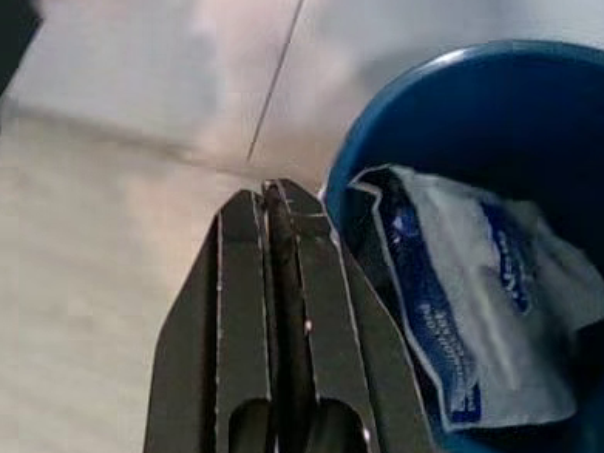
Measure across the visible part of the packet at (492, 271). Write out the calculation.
Actual span ~ 18.3 cm
Opposite edges: (461, 183), (546, 422)
Span in pixels = sqrt((546 - 461)**2 + (422 - 183)**2) = 254 px
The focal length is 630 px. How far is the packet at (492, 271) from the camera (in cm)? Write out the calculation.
Distance = focal length * actual span / span in pixels = 630 * 18.3 / 254 = 45.4 cm
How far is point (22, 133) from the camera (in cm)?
83.2
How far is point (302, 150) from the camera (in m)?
0.773
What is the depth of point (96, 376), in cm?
68.8
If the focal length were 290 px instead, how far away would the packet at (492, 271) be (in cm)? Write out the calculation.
Distance = focal length * actual span / span in pixels = 290 * 18.3 / 254 = 20.9 cm
